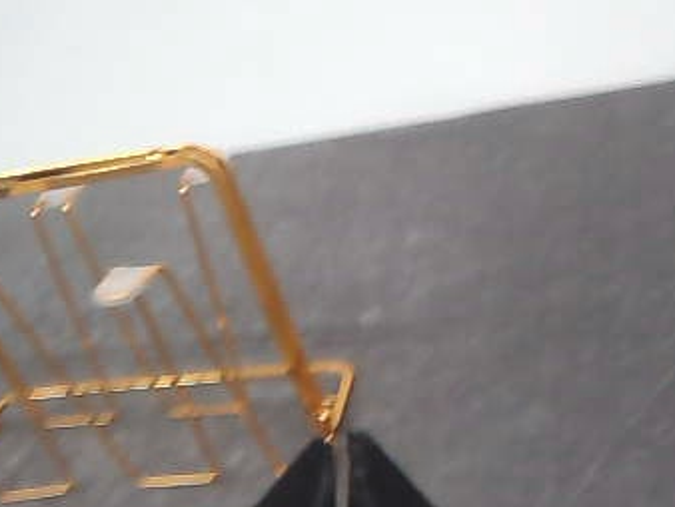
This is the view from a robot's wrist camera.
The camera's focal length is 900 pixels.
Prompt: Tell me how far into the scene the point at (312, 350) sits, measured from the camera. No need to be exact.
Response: Looks like 21 inches.

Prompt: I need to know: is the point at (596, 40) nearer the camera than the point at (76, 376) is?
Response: Nope

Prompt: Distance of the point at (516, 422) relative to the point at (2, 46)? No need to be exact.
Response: About 24 inches.

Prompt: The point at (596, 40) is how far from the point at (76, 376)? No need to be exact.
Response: The distance is about 18 inches.

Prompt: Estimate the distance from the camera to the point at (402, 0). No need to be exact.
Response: The camera is 28 inches from the point at (402, 0).

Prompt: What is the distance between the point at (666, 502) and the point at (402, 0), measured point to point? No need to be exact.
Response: 18 inches

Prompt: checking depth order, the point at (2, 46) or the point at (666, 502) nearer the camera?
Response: Looks like the point at (666, 502).

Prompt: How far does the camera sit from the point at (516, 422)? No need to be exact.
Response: Somewhere near 17 inches.

